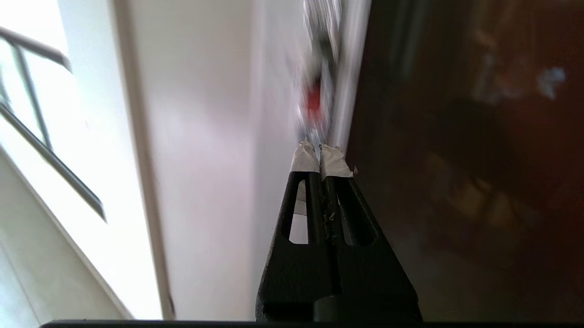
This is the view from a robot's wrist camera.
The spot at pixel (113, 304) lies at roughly 161 cm from the camera.
